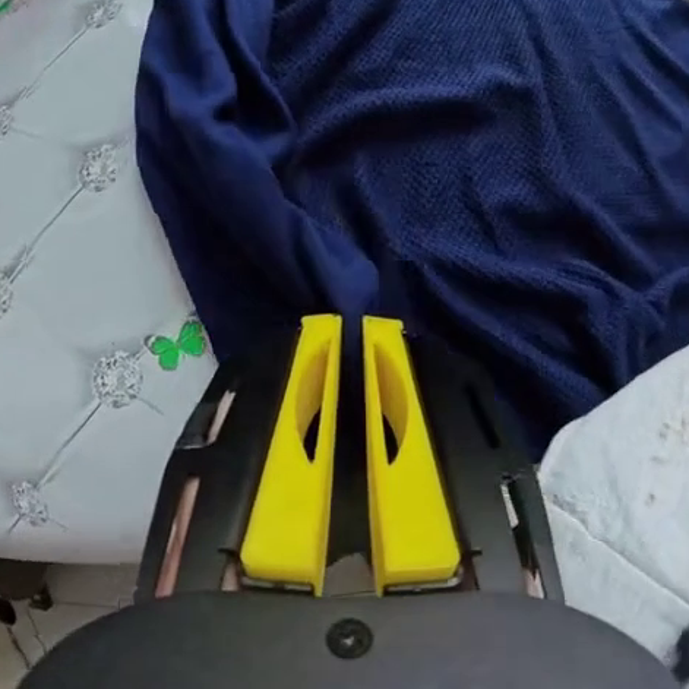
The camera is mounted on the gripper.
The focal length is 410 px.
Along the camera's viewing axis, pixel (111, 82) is 25 centimetres out.
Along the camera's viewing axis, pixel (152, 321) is 26 centimetres out.
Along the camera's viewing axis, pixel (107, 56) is 25 centimetres out.
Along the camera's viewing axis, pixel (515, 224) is 26 centimetres out.
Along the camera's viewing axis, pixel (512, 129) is 25 centimetres out.
